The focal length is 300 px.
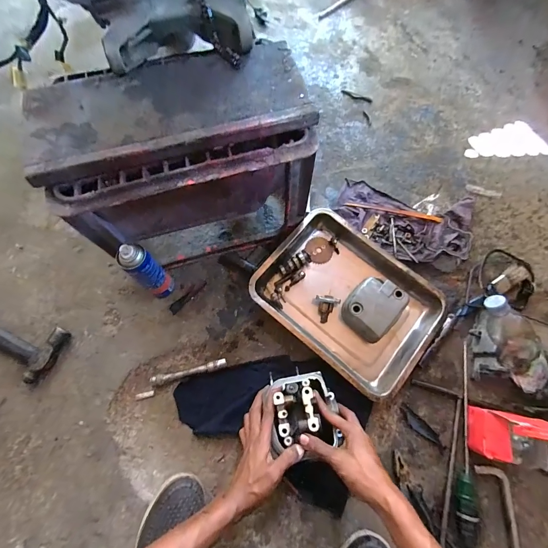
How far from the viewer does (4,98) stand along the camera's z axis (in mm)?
817

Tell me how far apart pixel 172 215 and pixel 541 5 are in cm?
130.8

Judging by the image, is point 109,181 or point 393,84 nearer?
point 109,181

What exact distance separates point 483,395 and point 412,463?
19.4 cm

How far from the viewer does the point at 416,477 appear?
0.558 meters

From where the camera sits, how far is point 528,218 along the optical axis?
71.0cm

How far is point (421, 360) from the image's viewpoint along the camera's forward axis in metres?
0.593

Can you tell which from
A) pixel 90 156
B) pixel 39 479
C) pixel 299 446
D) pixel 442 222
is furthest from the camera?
pixel 442 222

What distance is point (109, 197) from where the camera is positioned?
42.7 centimetres

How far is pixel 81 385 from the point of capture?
22.92 inches

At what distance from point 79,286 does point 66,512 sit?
1.364ft

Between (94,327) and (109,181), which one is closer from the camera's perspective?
(109,181)

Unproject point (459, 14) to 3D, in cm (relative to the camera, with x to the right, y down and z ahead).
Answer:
(57.9, -80.8, 92.8)

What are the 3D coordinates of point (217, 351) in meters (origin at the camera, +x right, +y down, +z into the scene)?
(-0.116, 0.160, 0.615)

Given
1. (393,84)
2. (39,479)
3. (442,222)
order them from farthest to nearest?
(393,84) → (442,222) → (39,479)

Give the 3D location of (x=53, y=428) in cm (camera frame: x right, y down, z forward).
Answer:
(-41.2, 28.8, 55.6)

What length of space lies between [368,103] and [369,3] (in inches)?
14.96

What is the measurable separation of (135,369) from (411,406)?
556 millimetres

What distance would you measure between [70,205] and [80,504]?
49.9 centimetres

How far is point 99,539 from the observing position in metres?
0.502

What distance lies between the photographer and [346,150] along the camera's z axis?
31.26 inches

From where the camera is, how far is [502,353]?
566mm

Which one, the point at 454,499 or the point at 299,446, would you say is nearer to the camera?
the point at 299,446
